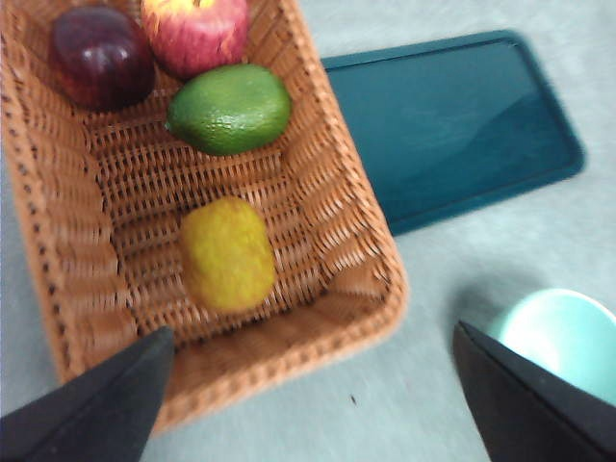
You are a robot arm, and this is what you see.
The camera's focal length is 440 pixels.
Input: Would shoving the red apple leftward bring it closer to the middle of the picture?
Output: no
Input: Which side of the dark purple fruit at pixel (102, 57) is the midpoint between the yellow-brown fruit and the dark purple fruit at pixel (102, 57), left or right?
Output: right
Input: Splitting the picture with one vertical line so the dark purple fruit at pixel (102, 57) and the yellow-brown fruit land on different sides, which side gets the dark purple fruit at pixel (102, 57): left or right?
Output: left
Input: Ranking the objects by how close they appear to the image's bottom edge, closest first, does the yellow-brown fruit rank above the red apple?
Output: yes
Input: Using screen coordinates where y increases downward, is the dy needed to move a cursor from the yellow-brown fruit to the dark purple fruit at pixel (102, 57) positive or negative?
Output: negative
